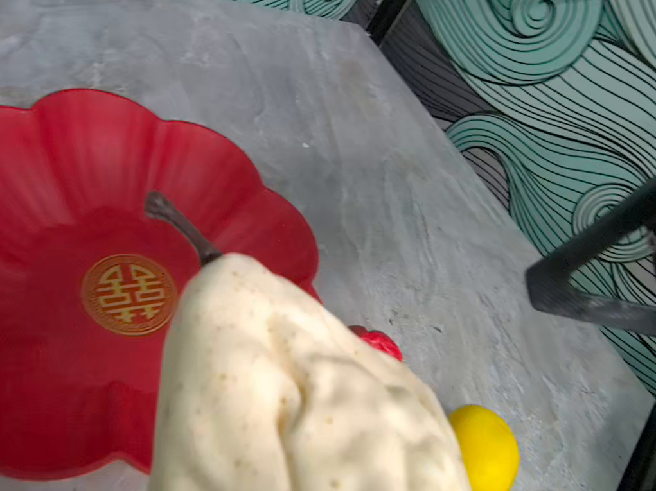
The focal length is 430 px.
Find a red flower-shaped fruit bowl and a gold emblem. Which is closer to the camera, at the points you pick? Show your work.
Red flower-shaped fruit bowl: pixel (15, 274), depth ≈ 26.3 cm
Gold emblem: pixel (127, 285), depth ≈ 29.7 cm
Depths: 26.3 < 29.7
Answer: red flower-shaped fruit bowl
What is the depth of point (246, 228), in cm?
33.9
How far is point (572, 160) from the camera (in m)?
0.646
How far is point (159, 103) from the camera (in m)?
0.412
